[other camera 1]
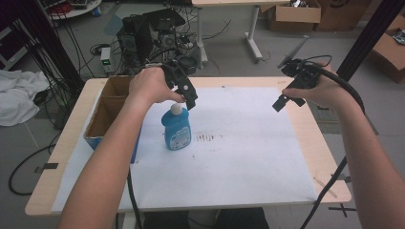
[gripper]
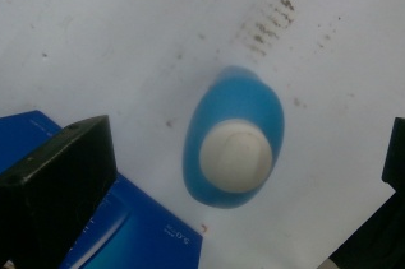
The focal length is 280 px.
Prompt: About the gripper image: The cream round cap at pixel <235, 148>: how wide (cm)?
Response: About 3.2 cm.

